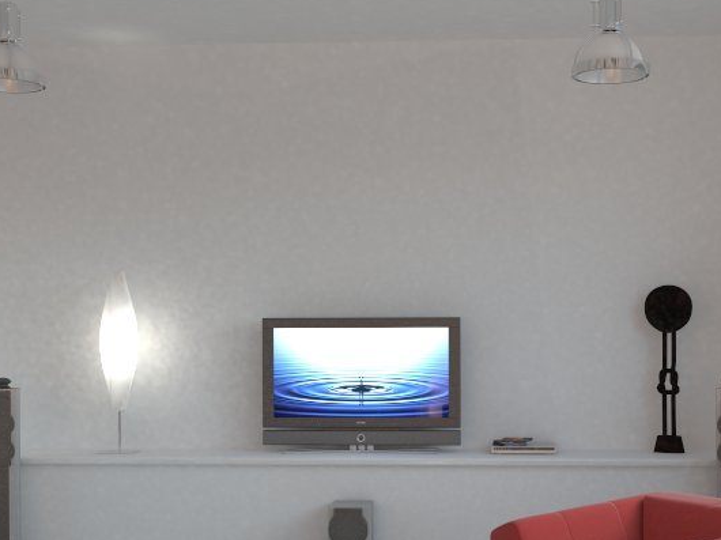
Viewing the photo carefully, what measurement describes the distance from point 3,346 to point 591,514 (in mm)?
5164

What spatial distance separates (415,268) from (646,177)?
172 cm

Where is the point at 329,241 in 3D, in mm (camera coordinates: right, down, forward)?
(-212, -197, 8542)

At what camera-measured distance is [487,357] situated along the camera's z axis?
8361 mm

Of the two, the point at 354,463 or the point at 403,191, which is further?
the point at 403,191

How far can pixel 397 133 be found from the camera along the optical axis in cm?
852

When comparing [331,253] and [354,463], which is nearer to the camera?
[354,463]

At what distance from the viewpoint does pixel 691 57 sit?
8.29 meters

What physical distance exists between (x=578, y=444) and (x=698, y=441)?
2.71ft

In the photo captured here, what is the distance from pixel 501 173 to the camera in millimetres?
8416

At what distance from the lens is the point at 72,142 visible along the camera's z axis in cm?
881

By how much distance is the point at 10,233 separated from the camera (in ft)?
29.0

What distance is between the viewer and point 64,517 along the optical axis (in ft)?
26.4

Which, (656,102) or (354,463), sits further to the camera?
(656,102)

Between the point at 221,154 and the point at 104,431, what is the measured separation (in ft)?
7.02

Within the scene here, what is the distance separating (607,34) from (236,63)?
3.55 m

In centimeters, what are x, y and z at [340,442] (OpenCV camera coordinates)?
(-13, 118, 821)

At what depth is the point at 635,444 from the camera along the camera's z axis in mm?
8196

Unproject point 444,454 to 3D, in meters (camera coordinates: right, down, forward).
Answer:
(0.55, 1.23, 7.94)

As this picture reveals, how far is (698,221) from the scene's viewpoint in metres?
8.22

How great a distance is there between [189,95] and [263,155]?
0.68 meters
